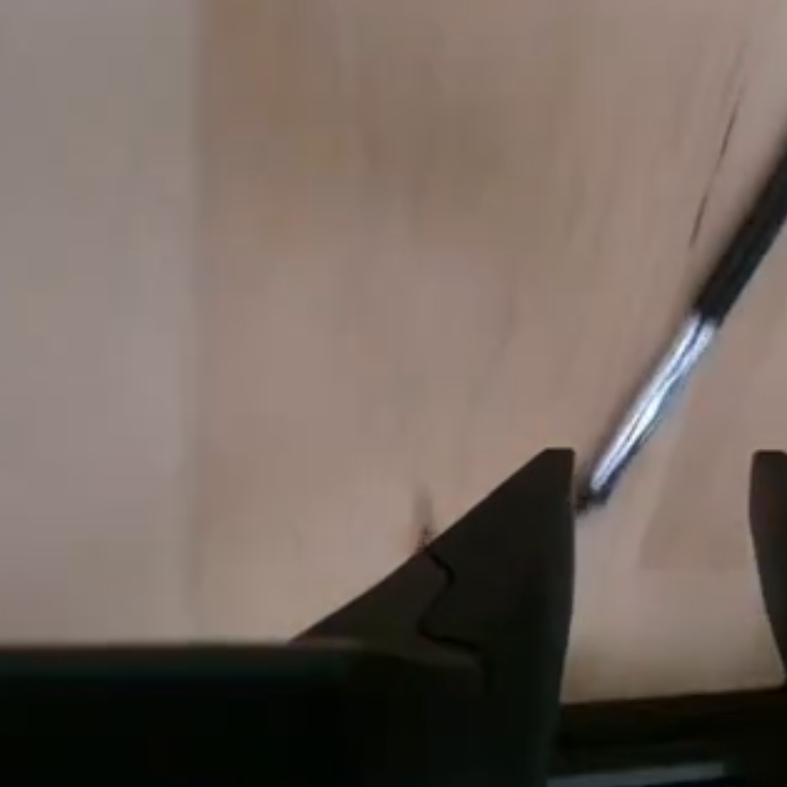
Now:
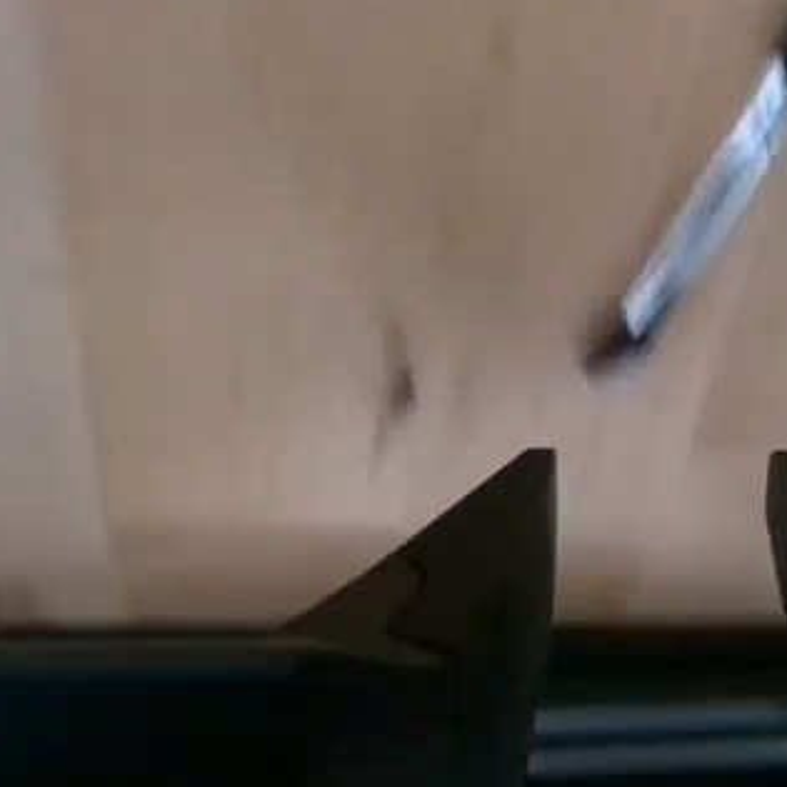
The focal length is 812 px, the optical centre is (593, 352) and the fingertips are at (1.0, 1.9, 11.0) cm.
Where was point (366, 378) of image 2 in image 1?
[398, 533]
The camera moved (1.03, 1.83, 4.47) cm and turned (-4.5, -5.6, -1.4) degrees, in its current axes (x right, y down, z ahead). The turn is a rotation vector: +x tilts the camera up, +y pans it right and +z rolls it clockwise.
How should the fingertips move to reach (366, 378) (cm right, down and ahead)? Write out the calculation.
In image 1: (398, 533)
Lens distortion: small
Without the rotation = (398, 533) rotated by (4.5, 5.6, 1.4) degrees = (479, 461)
Disparity in x = 479 - 366 = 113 px
Pixels from centre = 479 - 593 = -114 px
Depth = (focal length * move right - pixels from centre * move ahead) / disparity = (812 * 1.03 - (-114) * 4.47) / 113 = (836.36 - (-509.58)) / 113 = 1345.94 / 113 = 11.9 cm
Right of the camera = (x - centre x) * depth / focal length = (366 - 593) * 11.9 / 812 = -3.3 cm
Down from the camera = (y - centre y) * depth / focal length = (378 - 352) * 11.9 / 812 = 0.4 cm
From the fingertips = (right, down, depth) - fingertips = (-3.3, 0.4, 11.9) - (1.0, 1.9, 11.0) = (-4.3, -1.5, 0.9) cm
Between the fingers? maybe
